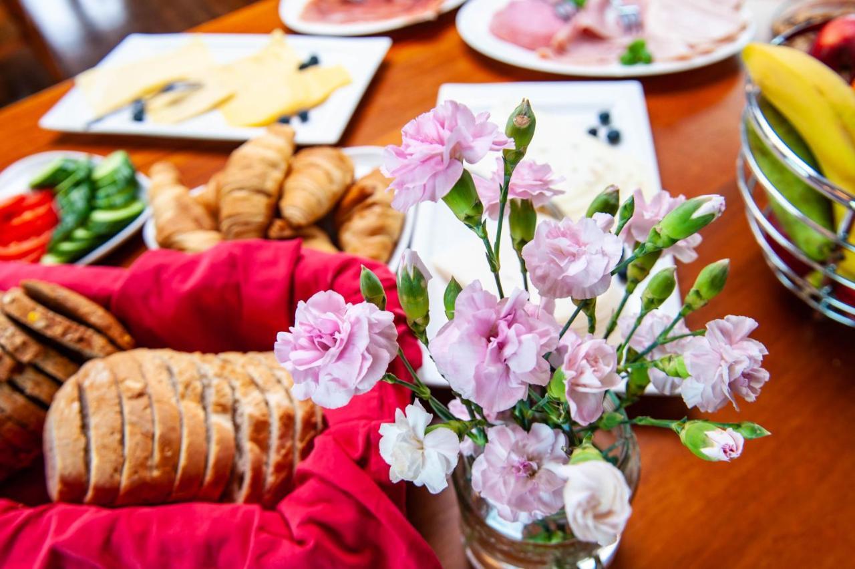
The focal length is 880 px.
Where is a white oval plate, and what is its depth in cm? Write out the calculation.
Pixel: (361, 169)
Opposite edges: (143, 226), (415, 208)
Size in pixels = sqrt((415 - 143)^2 + (226 - 208)^2) = 273 px
Real size ≈ 24.7 cm
Depth = focal length * real size / size in pixels = 880 * 24.7 / 273 = 79.6 cm
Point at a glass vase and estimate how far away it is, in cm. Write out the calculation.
Pixel: (540, 532)
Opposite edges: (467, 551), (638, 477)
Size in pixels = sqrt((638 - 467)^2 + (551 - 477)^2) = 186 px
Real size ≈ 9.4 cm
Depth = focal length * real size / size in pixels = 880 * 9.4 / 186 = 44.5 cm
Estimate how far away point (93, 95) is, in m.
0.945
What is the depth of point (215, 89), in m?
0.927
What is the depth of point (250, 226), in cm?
71.0
